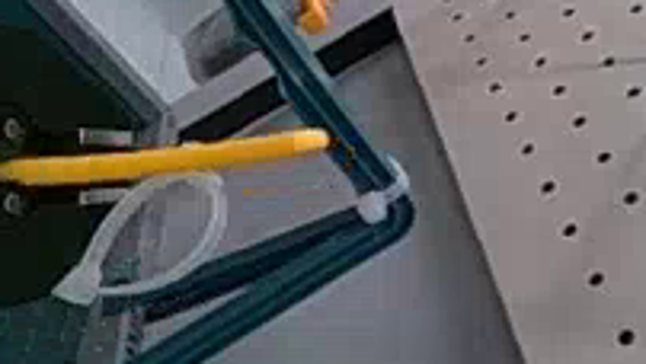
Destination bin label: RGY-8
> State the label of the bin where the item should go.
The item should go in the bin labelled RGY-8.
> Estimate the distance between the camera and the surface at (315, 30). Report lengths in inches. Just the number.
17.1
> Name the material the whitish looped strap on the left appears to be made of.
Translucent plastic
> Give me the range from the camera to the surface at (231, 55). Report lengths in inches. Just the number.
18.0
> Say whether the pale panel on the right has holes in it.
Yes, the pale panel on the right has many small dark holes in it.
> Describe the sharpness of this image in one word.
Blurry
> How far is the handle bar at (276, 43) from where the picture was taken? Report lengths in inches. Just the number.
6.8
